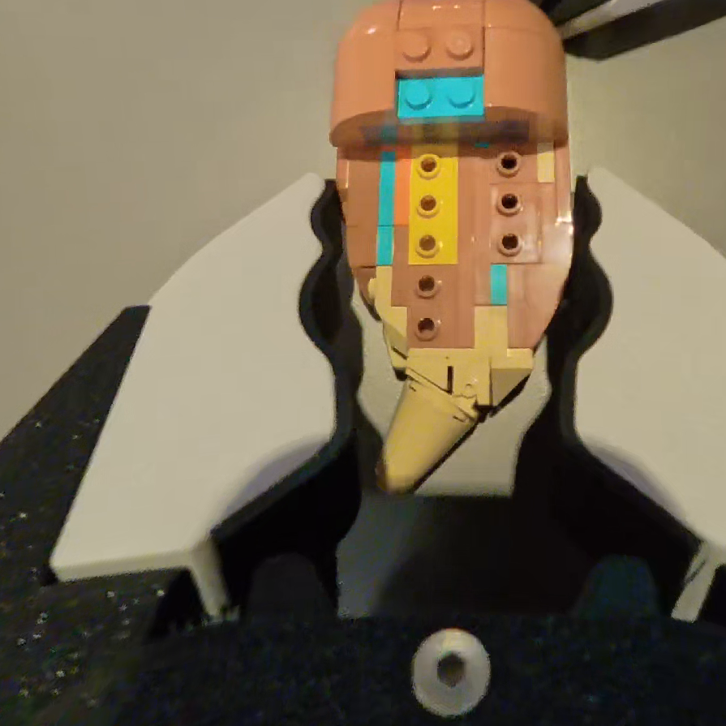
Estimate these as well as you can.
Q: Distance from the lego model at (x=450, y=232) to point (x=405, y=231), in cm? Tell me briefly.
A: Best guess: 0.9 cm.
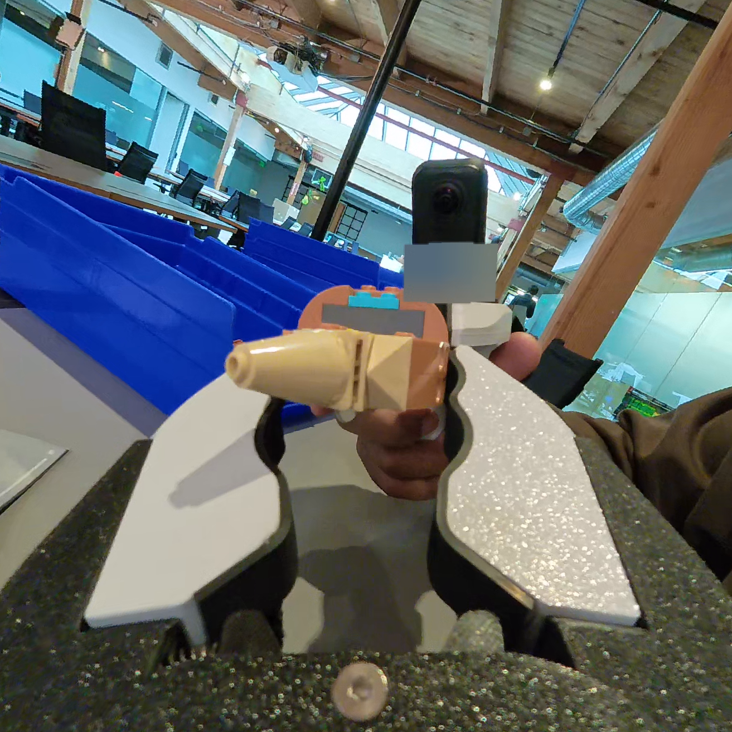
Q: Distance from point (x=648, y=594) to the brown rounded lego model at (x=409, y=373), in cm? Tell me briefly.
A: Best guess: 5.6 cm.
